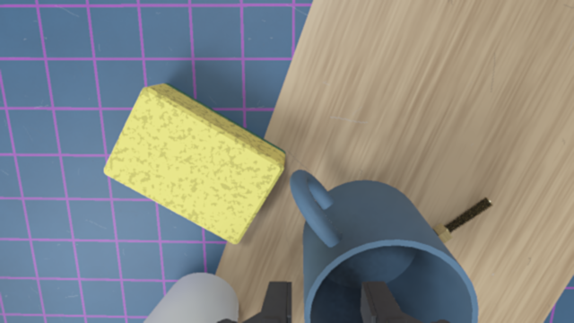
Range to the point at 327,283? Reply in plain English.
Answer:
From the viewpoint of this photo, the point at 327,283 is 11.3 inches away.
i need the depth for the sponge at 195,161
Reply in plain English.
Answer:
Seen from the camera, the sponge at 195,161 lies at a depth of 9.4 inches.
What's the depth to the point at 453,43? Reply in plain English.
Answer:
From where the picture was taken, the point at 453,43 is about 10.0 inches away.
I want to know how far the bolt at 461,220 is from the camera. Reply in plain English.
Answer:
The camera is separated from the bolt at 461,220 by 10.8 inches.
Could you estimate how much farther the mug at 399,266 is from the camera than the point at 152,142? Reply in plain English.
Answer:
The camera's distance to the mug at 399,266 is greater than its distance to the point at 152,142 by 2.2 inches.
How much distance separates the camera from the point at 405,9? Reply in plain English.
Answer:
Looking through the camera, the point at 405,9 is about 9.8 inches away.
